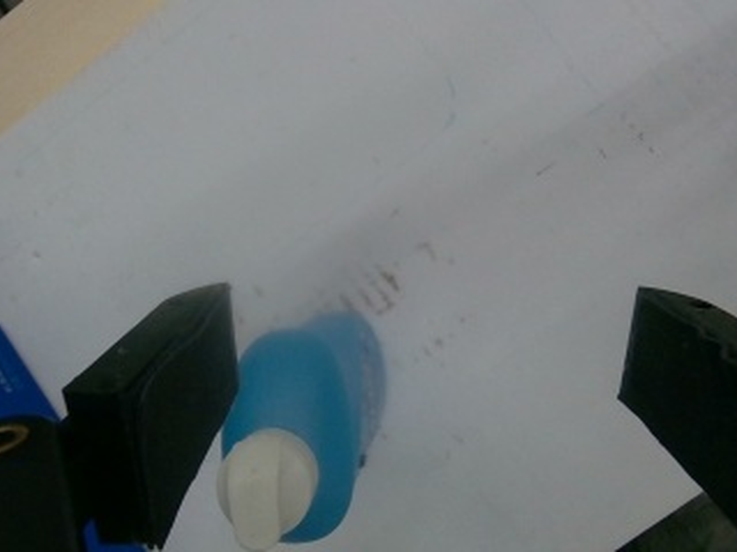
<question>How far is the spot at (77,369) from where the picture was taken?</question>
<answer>about 374 mm</answer>
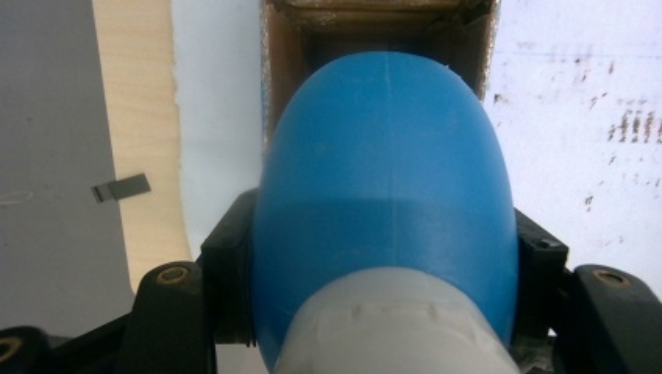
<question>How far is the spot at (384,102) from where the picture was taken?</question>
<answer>about 77 mm</answer>
